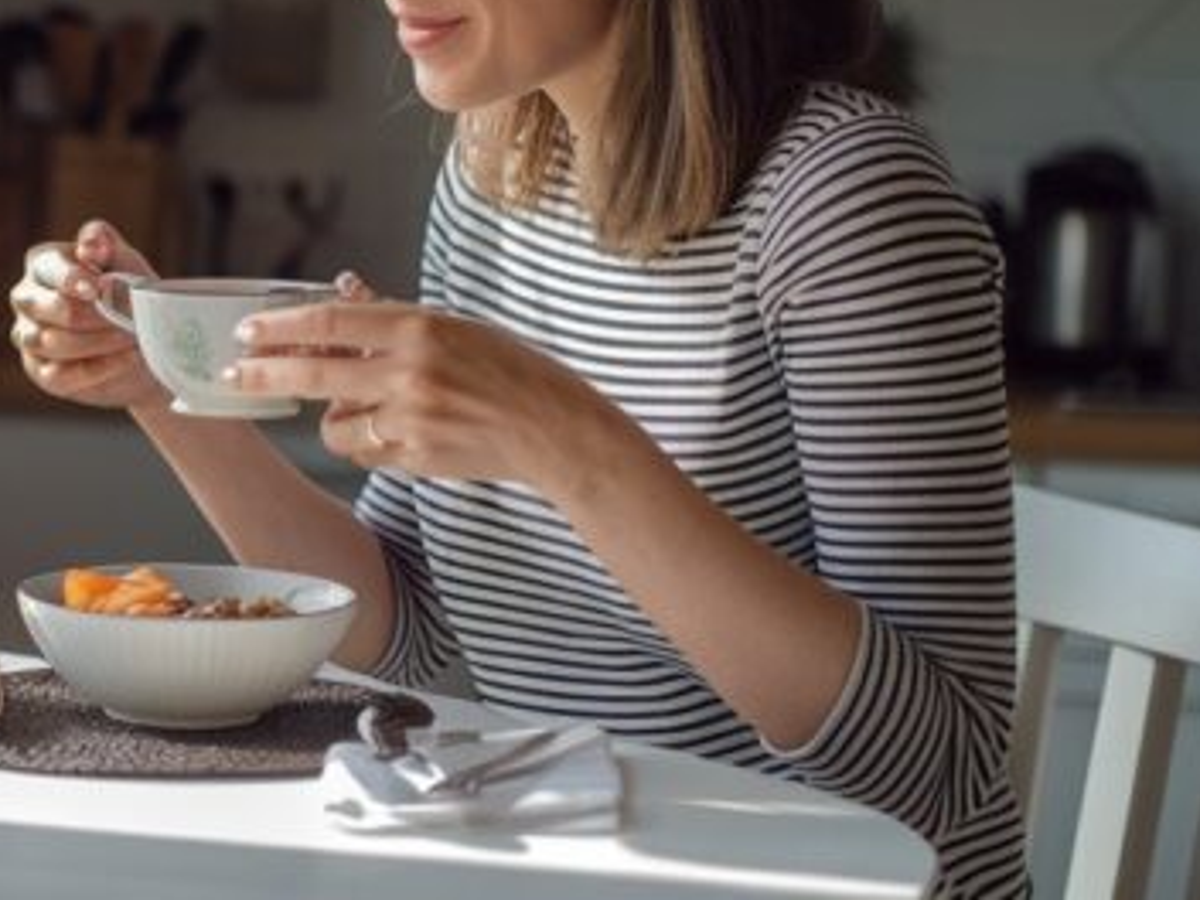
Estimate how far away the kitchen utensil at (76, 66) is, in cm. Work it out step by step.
Edge pixels: (70, 5), (81, 128)
True size ~ 13.4 cm
Size in the image = sqrt((81 - 70)**2 + (128 - 5)**2) = 123 px
Focal length ~ 3170 px
Depth = focal length * true size / size in the image = 3170 * 13.4 / 123 = 345.3 cm
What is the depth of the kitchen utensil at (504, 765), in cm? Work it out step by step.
Edge pixels: (427, 792), (595, 729)
True size ~ 7.3 cm
Size in the image = sqrt((595 - 427)**2 + (792 - 729)**2) = 179 px
Depth = focal length * true size / size in the image = 3170 * 7.3 / 179 = 129.3 cm
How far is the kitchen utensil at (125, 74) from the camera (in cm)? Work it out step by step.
Edge pixels: (138, 16), (116, 133)
True size ~ 12.9 cm
Size in the image = sqrt((138 - 116)**2 + (133 - 16)**2) = 119 px
Depth = focal length * true size / size in the image = 3170 * 12.9 / 119 = 343.6 cm
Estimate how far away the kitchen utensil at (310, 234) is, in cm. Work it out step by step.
Edge pixels: (303, 178), (290, 279)
True size ~ 11.3 cm
Size in the image = sqrt((303 - 290)**2 + (279 - 178)**2) = 102 px
Depth = focal length * true size / size in the image = 3170 * 11.3 / 102 = 351.2 cm
